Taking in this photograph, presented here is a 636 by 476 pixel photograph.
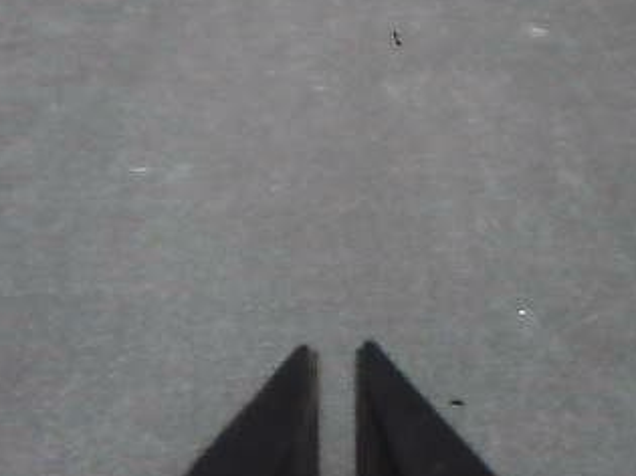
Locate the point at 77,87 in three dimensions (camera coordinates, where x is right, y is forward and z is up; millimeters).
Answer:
(-110, 420, 69)

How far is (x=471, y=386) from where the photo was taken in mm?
280

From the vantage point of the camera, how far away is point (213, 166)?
370 mm

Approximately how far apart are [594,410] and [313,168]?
0.494ft

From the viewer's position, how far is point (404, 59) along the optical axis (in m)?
0.449

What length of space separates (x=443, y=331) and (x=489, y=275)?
0.034m

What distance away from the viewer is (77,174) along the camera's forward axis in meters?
0.365

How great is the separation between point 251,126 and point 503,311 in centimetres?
14.7

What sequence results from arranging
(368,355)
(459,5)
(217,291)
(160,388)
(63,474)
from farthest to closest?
(459,5) → (217,291) → (160,388) → (63,474) → (368,355)

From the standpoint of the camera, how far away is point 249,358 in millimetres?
288

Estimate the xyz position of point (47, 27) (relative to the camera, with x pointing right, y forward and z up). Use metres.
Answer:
(-0.140, 0.470, 0.109)

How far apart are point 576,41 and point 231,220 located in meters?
0.231

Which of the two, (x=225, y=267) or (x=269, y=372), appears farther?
(x=225, y=267)

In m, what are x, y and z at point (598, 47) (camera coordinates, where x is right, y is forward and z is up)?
(0.145, 0.463, 0.098)

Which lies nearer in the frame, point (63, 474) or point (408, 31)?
point (63, 474)

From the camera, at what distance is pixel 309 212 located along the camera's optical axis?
0.348m

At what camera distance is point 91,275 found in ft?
1.042

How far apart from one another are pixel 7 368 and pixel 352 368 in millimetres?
104

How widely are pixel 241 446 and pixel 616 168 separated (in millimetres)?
313

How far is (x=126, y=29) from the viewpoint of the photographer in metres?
0.469

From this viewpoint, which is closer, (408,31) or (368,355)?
(368,355)

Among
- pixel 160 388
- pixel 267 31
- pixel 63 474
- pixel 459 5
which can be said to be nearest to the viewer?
pixel 63 474

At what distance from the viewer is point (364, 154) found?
1.250 feet
